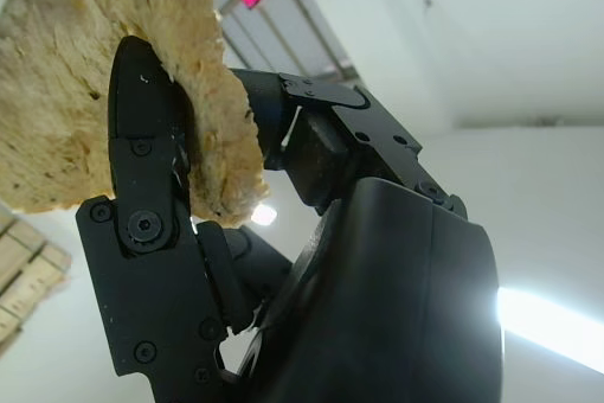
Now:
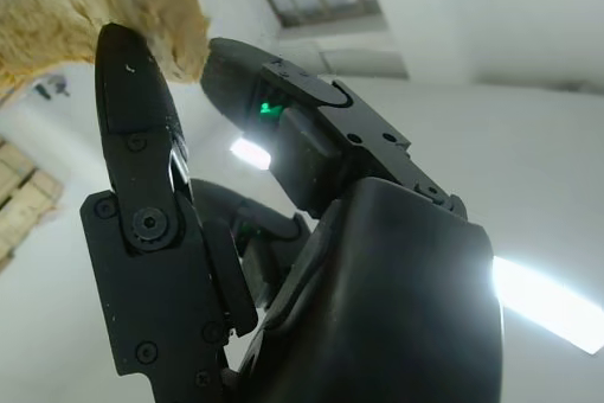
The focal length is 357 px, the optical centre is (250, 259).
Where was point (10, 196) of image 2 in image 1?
[20, 271]
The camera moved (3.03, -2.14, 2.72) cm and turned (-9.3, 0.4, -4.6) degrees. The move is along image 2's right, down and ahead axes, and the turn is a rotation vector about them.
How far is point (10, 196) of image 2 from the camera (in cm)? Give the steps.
Same point in image 1: (20, 271)
Lens distortion: small
With the camera's turn undone = (20, 271) rotated by (9.3, -0.4, 4.6) degrees = (16, 194)
Disparity in x = 16 − 10 = 6 px, too small to triangulate
Estimated depth ≈ 293.4 cm
